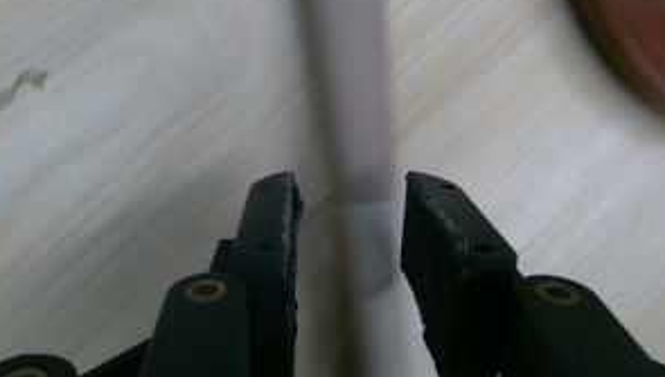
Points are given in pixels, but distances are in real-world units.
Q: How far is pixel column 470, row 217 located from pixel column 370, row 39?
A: Around 72 mm.
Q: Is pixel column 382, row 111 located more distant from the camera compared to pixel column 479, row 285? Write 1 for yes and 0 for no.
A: 1
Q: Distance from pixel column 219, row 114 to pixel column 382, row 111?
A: I get 45 mm.
